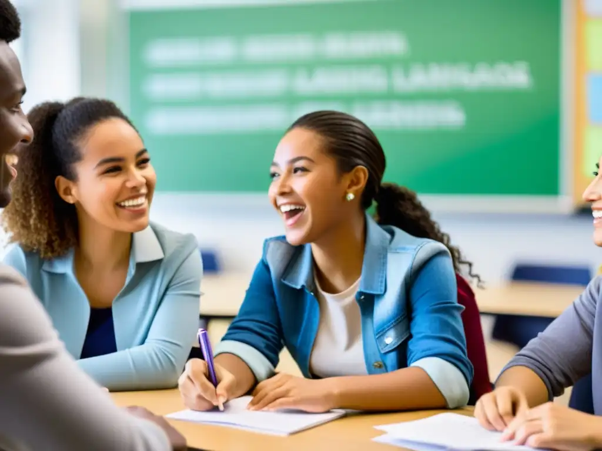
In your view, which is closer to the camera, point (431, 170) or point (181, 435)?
point (181, 435)

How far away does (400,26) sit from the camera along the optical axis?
508 centimetres

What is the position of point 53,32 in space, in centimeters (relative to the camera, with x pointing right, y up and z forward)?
(-180, 141, 562)

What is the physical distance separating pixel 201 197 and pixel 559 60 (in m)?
2.56

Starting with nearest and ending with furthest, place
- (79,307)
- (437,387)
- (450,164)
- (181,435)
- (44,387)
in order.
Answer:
(44,387), (181,435), (437,387), (79,307), (450,164)

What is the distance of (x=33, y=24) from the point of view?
220 inches

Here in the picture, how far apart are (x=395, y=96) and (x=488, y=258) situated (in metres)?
1.23

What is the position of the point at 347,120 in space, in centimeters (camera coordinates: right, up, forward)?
(12, 28, 206)

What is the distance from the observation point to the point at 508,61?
192 inches

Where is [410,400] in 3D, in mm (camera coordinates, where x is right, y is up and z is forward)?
(234, -374, 1650)

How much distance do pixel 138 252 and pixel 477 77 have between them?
134 inches

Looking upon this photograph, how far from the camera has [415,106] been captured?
509 centimetres

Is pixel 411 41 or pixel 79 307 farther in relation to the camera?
pixel 411 41

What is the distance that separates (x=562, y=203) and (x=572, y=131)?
451 millimetres

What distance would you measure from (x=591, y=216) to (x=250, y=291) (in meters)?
3.27

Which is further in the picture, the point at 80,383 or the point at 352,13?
the point at 352,13

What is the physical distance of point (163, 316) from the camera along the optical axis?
6.66ft

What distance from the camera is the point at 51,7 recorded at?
18.4 ft

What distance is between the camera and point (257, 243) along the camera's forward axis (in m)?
5.38

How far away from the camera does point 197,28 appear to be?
218 inches

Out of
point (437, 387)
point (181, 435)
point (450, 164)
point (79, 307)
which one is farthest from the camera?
point (450, 164)

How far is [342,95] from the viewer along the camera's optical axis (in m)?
5.23

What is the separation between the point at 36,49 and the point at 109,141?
12.7 feet
